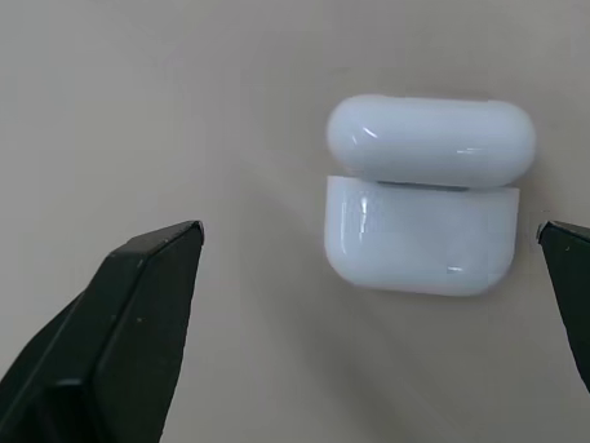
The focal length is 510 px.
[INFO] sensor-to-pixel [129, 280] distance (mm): 72
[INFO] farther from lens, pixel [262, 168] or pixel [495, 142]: pixel [262, 168]
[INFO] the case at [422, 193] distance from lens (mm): 123
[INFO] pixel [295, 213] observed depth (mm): 141
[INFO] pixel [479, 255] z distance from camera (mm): 122
